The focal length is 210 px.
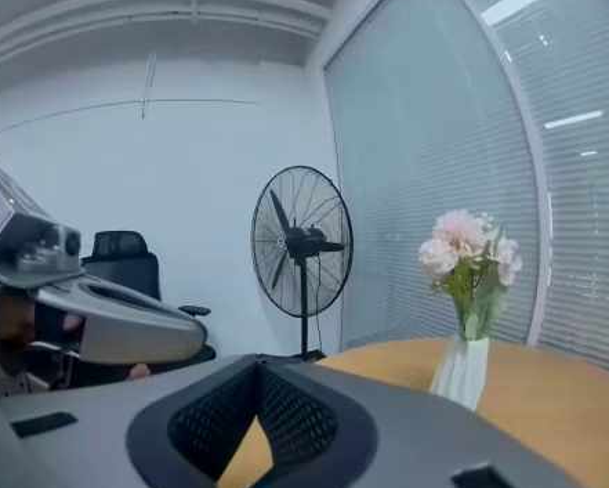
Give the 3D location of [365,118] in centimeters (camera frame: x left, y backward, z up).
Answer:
(-38.6, -116.4, 74.2)

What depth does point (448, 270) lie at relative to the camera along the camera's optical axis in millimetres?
220

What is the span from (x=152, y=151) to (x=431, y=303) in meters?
1.873

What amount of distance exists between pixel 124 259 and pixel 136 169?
645mm

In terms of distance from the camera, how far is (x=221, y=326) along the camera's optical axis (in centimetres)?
138.2

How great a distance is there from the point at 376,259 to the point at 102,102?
87.50 inches

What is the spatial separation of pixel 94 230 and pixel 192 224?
72.8 centimetres

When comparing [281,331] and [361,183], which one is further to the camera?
[281,331]

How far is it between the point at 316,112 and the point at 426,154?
3.445 feet

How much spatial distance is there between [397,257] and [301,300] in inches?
21.40

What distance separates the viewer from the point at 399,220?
1035 millimetres

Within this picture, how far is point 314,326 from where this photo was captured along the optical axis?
5.131 feet

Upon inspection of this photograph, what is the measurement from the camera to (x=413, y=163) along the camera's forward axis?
0.929m

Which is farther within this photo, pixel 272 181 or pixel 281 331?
pixel 281 331

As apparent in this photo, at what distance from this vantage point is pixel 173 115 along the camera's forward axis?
1.200 metres

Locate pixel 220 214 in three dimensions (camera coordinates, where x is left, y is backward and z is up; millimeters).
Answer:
(580, -1365, 208)

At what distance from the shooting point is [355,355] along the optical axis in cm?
55.8

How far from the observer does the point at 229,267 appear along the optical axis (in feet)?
4.580

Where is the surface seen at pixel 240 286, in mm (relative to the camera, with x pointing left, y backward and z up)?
(450, -1431, -311)

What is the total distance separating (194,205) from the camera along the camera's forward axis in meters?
1.288

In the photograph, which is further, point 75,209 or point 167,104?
point 167,104
